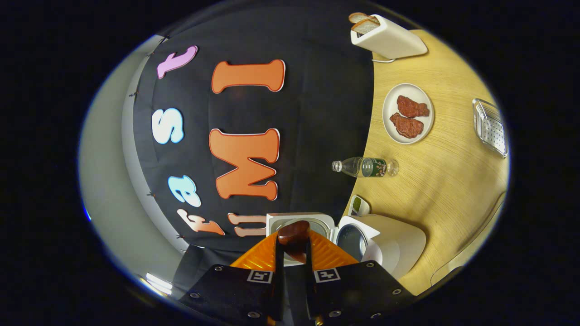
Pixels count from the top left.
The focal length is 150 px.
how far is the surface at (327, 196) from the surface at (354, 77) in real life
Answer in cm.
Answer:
63.6 cm
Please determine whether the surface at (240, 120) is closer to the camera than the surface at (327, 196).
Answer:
Yes
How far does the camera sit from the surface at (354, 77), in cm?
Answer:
44.4 cm
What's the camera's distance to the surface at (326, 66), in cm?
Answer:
42.6 cm
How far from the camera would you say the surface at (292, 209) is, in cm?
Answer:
72.9 cm
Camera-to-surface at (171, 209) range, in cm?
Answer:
66.1 cm
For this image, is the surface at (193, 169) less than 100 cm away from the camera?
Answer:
Yes
